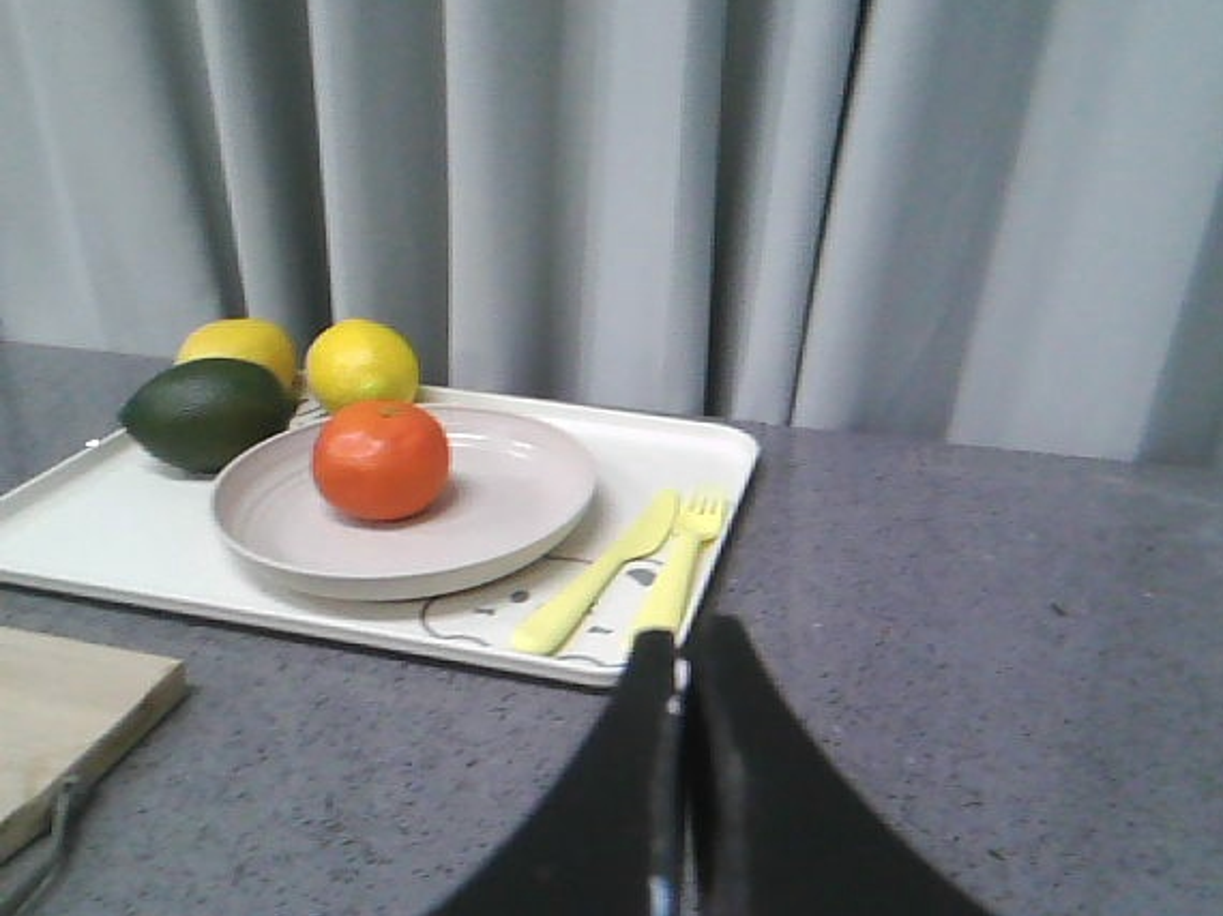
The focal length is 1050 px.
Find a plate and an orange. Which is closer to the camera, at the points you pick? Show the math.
Plate: pixel (522, 490), depth ≈ 61.5 cm
Orange: pixel (378, 464), depth ≈ 54.2 cm
Depths: 54.2 < 61.5
Closer to the camera: orange
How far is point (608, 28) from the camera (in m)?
0.65
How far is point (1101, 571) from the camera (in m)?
0.56
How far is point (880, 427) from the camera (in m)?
0.73
